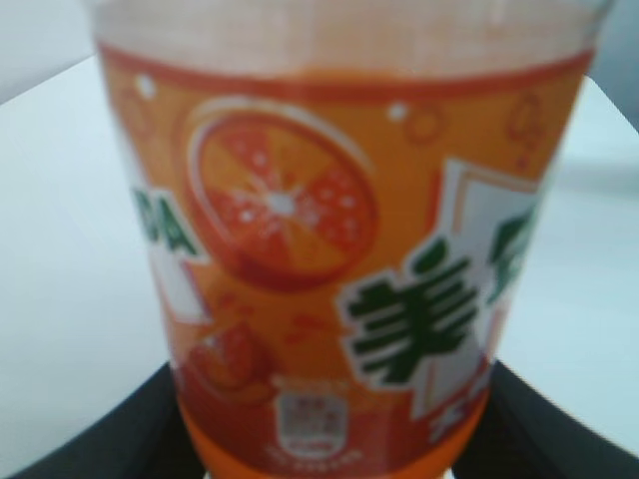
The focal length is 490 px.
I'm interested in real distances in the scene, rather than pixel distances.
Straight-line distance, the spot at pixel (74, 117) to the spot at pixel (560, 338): 37.0 cm.
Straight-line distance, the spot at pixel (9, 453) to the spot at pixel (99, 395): 3.4 cm.
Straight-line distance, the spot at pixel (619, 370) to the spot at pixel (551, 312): 3.8 cm.
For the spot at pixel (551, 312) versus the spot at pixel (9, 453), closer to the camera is the spot at pixel (9, 453).
